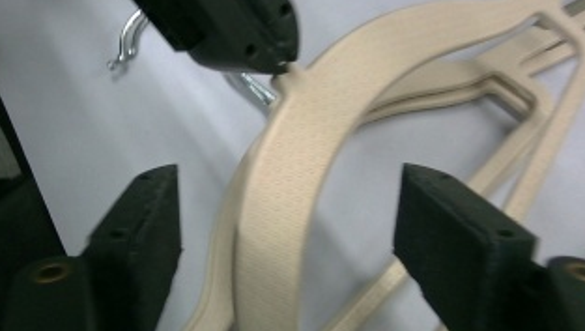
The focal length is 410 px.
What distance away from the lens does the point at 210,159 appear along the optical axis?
154 mm

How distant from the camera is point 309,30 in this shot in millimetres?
182

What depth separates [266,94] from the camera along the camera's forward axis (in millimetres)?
167

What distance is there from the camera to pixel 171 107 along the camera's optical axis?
16.3 centimetres

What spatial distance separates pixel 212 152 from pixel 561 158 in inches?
5.19

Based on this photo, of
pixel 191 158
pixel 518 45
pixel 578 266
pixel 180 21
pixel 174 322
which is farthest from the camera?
pixel 518 45

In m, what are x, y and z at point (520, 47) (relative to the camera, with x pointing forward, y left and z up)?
(0.178, -0.094, 0.049)

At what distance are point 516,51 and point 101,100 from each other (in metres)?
0.174

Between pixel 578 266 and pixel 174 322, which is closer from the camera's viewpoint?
pixel 578 266

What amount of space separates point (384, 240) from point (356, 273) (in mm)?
16

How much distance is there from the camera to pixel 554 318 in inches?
2.45

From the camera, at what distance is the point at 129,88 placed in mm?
165

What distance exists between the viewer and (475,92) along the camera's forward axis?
0.170 m

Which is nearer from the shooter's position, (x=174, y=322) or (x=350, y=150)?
(x=174, y=322)

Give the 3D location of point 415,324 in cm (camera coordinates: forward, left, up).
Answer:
(13.4, -3.9, -5.1)

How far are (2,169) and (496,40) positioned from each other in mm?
1034

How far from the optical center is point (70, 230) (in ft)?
0.457

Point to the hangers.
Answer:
[298, 187]
